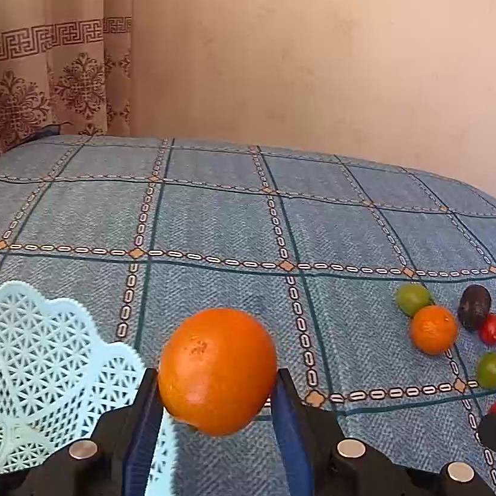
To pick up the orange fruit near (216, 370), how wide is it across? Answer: around 34 mm
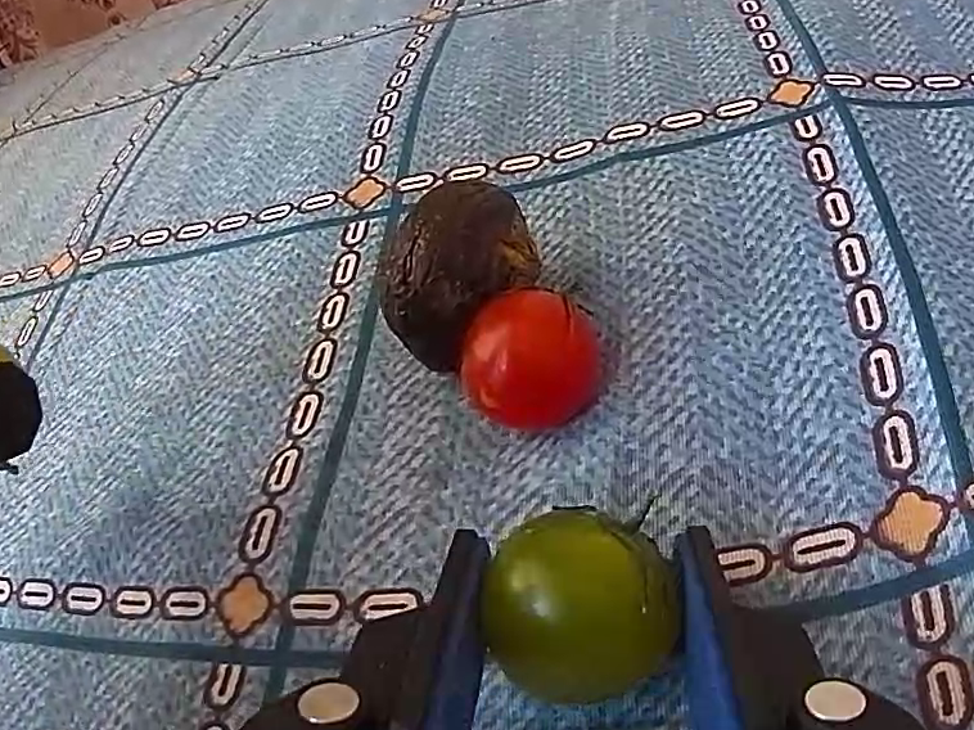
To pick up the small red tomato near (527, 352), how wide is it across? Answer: around 27 mm
